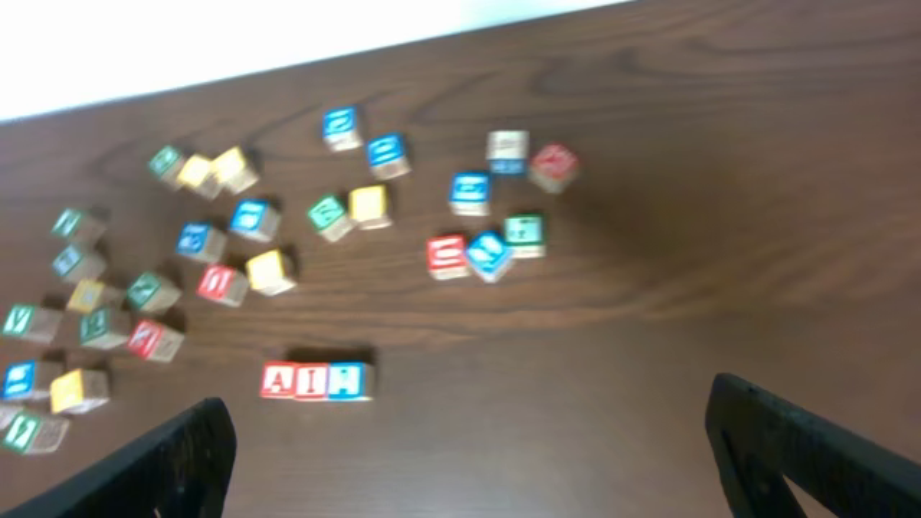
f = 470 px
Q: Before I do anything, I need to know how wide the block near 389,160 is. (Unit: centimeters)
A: ~3.6 cm.
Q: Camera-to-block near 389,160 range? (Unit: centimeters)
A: ~45.8 cm.
